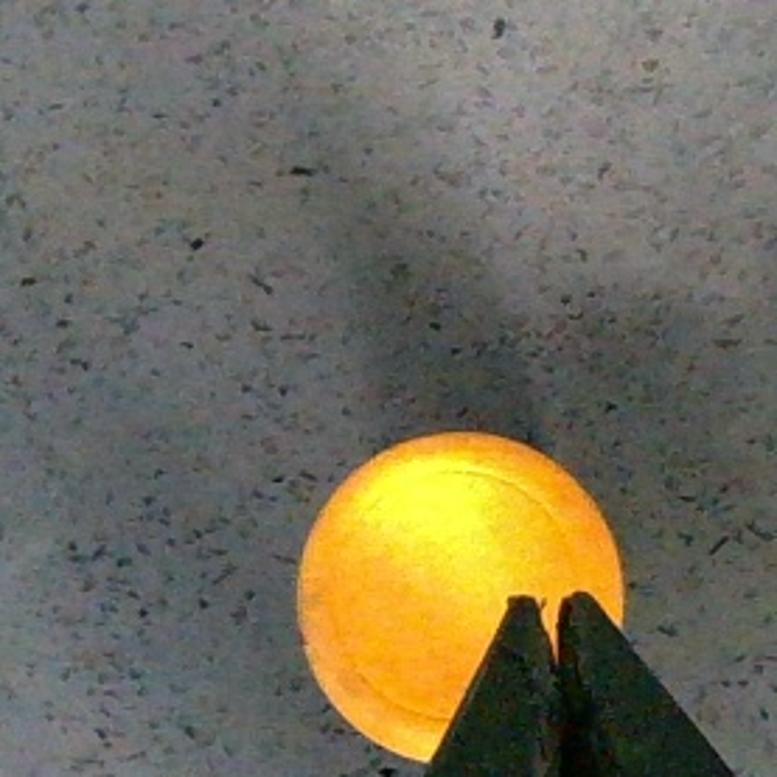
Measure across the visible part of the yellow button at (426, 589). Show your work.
True size: about 3.7 cm
Edge pixels: (315, 669), (575, 484)
Size in the image = sqrt((575 - 315)^2 + (669 - 484)^2) = 319 px
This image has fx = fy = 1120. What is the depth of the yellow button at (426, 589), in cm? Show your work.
Depth = focal length * true size / size in the image = 1120 * 3.7 / 319 = 13.0 cm
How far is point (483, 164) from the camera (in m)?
0.22
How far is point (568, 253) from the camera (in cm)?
21.2
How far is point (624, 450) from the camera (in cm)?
20.2
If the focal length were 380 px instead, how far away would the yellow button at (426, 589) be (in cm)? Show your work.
Depth = focal length * true size / size in the image = 380 * 3.7 / 319 = 4.4 cm
